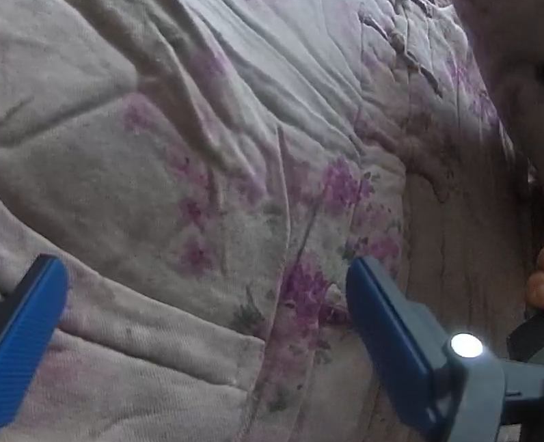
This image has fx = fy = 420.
Point to the floral padded coat, then give the depth in inches. Answer: [99, 106], 5.0 inches
Find the distance between the surface at [323, 238] and the camera. Answer: 7.7 inches.
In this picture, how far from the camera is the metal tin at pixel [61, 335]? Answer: No metal tin in view.
